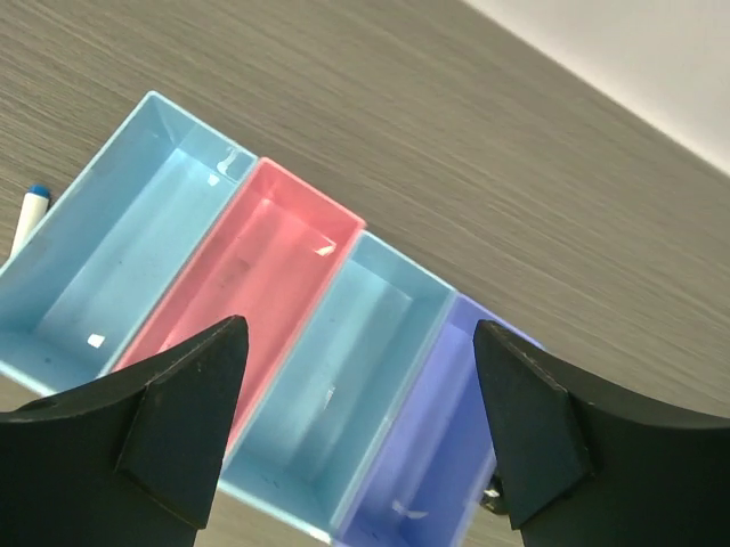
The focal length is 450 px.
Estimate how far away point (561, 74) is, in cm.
43.2
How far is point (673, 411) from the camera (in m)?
0.072
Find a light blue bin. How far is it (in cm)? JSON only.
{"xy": [95, 267], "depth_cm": 30.1}
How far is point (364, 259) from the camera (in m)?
0.333
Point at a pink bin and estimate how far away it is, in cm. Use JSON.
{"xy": [267, 261], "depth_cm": 33.2}
